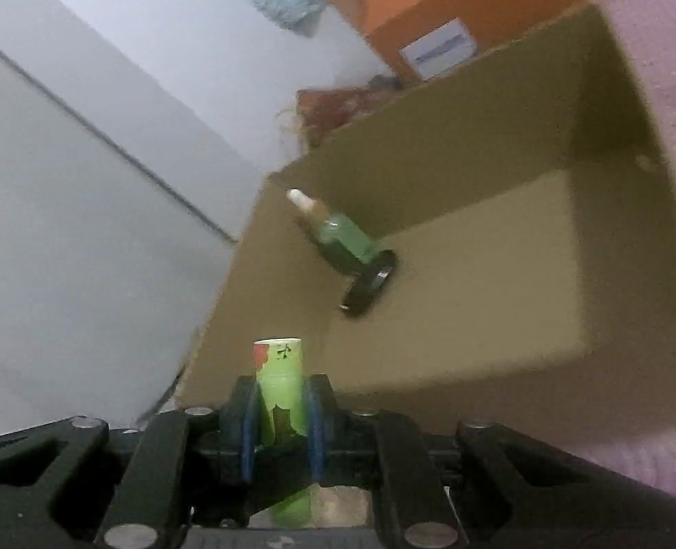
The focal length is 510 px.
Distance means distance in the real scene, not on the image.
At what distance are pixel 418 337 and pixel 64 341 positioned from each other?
39.61 inches

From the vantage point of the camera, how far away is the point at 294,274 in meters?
0.421

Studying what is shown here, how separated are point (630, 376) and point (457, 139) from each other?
231 millimetres

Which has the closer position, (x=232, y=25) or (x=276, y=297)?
(x=276, y=297)

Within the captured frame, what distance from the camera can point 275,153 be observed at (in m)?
1.209

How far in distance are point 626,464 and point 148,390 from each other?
48.06 inches

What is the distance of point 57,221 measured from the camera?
3.570 feet

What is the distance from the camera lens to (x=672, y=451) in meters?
0.199

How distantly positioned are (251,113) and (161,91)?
0.240 m

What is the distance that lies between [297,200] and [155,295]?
0.990 metres

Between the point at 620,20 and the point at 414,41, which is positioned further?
the point at 414,41

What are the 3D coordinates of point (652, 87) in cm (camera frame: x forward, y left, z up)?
(32.2, -24.7, 14.0)

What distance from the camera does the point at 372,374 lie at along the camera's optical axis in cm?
36.9

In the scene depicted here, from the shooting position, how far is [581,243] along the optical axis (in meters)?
0.305

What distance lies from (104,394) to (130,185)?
541mm

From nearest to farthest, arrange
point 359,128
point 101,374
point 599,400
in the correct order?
point 599,400 < point 359,128 < point 101,374

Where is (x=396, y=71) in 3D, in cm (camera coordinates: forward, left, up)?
(68.2, -8.6, 28.4)

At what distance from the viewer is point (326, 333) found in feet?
1.414

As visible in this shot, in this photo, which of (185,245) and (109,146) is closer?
(109,146)

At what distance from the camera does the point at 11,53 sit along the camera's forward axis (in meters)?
0.962

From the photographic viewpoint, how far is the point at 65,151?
1108 millimetres

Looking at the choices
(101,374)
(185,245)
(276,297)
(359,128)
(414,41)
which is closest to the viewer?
(359,128)

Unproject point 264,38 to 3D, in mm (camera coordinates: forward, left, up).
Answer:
(1298, 193, 651)
